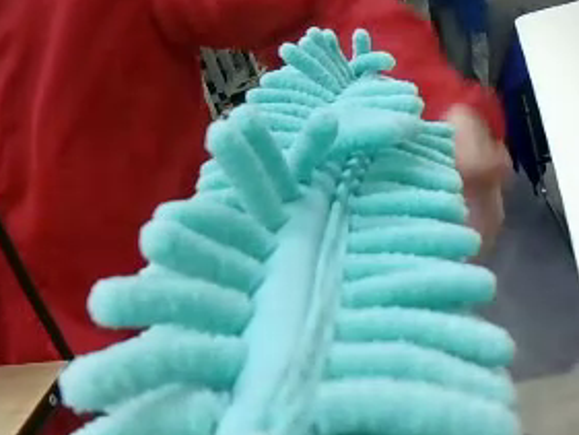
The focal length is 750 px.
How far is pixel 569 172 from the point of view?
84.3 cm

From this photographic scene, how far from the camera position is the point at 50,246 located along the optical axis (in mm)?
626

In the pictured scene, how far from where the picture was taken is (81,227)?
0.63m

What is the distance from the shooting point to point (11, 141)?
1.977ft

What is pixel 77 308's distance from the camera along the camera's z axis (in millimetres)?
669

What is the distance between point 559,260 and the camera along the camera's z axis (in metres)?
2.13

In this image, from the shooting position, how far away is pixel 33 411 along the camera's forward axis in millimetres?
458

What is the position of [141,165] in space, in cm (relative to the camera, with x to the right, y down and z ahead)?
(-13.0, -4.4, 64.0)

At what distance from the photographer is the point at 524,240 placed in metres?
2.30

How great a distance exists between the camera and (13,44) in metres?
0.58
